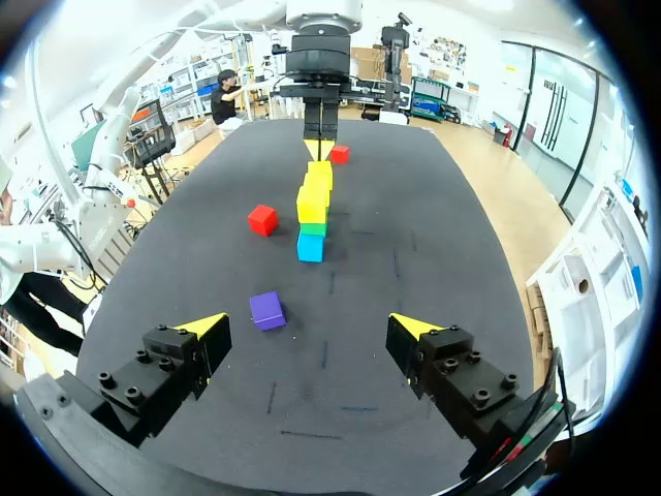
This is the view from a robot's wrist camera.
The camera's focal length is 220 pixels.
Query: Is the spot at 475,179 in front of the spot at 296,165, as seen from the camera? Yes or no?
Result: no
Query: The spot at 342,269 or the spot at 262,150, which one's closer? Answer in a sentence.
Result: Of the spot at 342,269 and the spot at 262,150, the one nearer the lens is the spot at 342,269.
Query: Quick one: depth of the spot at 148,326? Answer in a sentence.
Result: The photo places the spot at 148,326 at a depth of 21.9 cm.
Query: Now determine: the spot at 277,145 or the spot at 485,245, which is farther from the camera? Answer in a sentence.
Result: Of the spot at 277,145 and the spot at 485,245, the one farther from the camera is the spot at 277,145.
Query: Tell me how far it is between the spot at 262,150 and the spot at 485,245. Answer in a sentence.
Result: Between the spot at 262,150 and the spot at 485,245, the distance is 53.9 cm.
